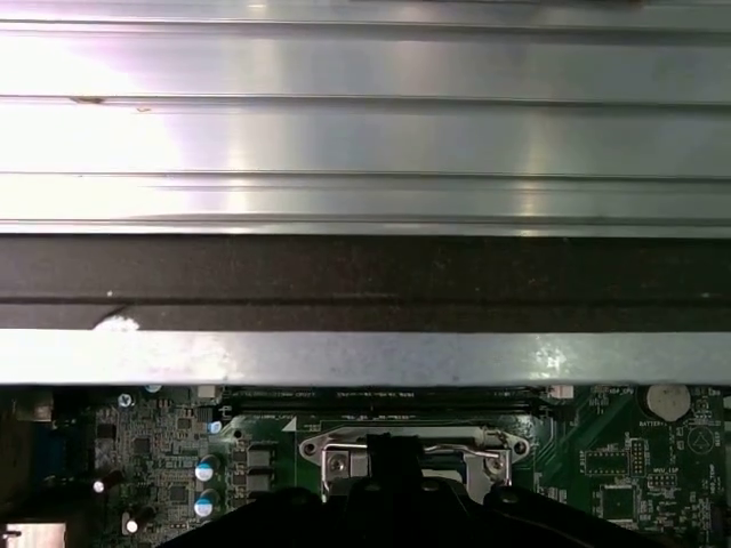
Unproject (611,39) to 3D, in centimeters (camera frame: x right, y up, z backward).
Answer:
(12.9, 12.6, -23.3)

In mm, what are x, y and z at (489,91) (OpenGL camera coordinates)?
(64, 97, -233)

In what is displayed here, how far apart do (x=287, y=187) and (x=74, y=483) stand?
16.7cm

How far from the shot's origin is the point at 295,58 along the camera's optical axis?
0.232 metres

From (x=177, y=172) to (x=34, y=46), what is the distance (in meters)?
0.098

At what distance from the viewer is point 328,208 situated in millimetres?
236

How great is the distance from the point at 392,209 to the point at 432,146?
3.8 centimetres

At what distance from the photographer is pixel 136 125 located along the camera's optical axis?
0.230 meters

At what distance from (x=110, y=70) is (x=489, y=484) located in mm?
273

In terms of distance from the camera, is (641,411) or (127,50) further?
(127,50)

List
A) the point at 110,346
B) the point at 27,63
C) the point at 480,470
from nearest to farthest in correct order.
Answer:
the point at 110,346 < the point at 480,470 < the point at 27,63

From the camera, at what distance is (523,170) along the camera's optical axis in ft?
0.764

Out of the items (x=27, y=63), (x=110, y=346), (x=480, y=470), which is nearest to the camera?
(x=110, y=346)

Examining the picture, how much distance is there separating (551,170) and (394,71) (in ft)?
0.315

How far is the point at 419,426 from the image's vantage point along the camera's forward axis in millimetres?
199

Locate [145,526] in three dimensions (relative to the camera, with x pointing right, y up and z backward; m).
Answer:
(-0.097, -0.109, -0.196)

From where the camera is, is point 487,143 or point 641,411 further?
point 487,143

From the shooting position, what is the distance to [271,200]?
0.235m

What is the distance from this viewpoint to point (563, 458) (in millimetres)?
203

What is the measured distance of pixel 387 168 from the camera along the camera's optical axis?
0.761 ft

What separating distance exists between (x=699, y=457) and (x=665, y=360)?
0.659 feet

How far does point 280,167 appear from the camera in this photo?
0.232 metres

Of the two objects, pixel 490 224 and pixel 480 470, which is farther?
pixel 490 224
